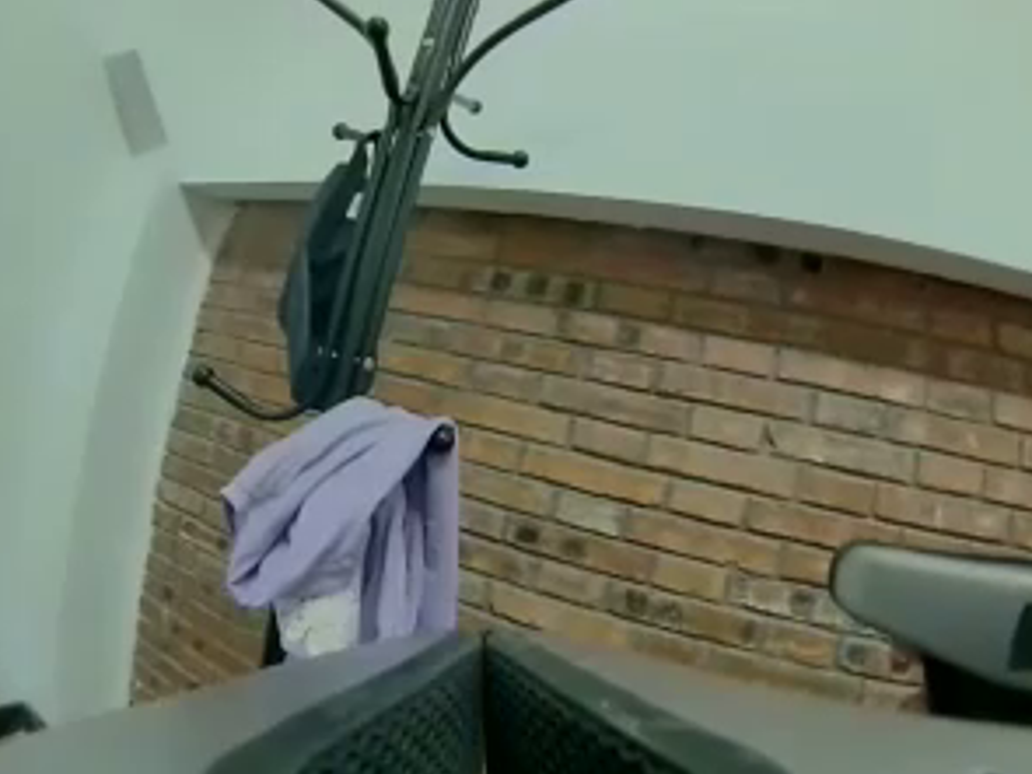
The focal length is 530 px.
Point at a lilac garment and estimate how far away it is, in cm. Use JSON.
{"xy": [344, 506], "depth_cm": 37.8}
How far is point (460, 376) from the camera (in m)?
0.92
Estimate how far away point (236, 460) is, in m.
1.07
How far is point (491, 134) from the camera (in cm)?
80.8
